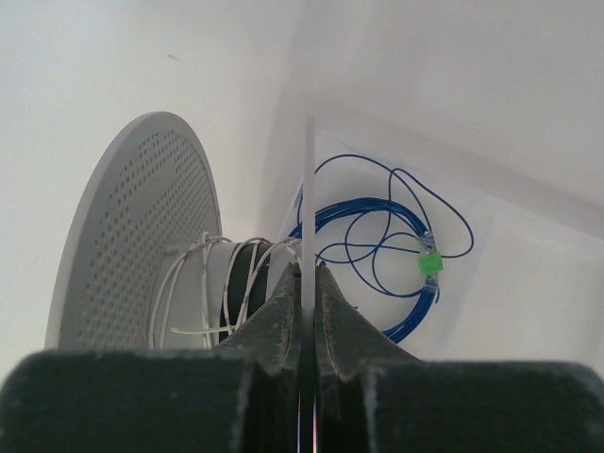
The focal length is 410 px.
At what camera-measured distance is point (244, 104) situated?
36.8cm

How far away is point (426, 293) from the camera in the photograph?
1.109 ft

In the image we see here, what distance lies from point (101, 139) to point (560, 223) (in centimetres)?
41.4

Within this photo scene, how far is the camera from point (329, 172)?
0.359 m

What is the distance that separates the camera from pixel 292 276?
0.418ft

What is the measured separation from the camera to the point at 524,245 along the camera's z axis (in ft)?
1.145

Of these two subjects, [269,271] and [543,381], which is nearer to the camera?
[543,381]

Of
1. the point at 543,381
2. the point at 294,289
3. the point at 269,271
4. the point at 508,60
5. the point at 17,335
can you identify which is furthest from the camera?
the point at 508,60

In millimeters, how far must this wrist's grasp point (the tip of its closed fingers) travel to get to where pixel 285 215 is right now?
208

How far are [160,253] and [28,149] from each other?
0.288m

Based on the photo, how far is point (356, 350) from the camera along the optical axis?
0.075m

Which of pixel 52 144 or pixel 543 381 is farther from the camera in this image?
pixel 52 144

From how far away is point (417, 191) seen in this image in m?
0.356

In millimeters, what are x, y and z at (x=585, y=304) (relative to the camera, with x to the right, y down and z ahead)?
(245, 67, 342)

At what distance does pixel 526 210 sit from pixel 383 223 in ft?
0.421

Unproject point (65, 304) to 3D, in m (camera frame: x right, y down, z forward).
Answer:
(-0.060, 0.020, 0.105)

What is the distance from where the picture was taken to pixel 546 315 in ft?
1.120

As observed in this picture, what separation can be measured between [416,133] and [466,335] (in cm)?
18.1

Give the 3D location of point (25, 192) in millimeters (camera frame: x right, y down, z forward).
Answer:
(-242, -29, 360)

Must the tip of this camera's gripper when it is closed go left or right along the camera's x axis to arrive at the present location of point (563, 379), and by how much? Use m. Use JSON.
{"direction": "right", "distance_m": 0.019}

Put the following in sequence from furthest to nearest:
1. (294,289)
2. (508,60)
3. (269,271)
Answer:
(508,60) → (269,271) → (294,289)

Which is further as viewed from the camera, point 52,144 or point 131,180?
point 52,144

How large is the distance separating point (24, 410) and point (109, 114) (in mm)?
387

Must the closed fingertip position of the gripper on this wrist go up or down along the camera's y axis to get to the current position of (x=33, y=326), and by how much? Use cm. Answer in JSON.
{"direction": "down", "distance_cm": 6.7}

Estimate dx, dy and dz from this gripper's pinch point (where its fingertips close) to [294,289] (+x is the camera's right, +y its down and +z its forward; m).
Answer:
(-0.004, 0.001, -0.035)

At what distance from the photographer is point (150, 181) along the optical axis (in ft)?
0.488

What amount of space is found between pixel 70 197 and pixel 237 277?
0.268 metres
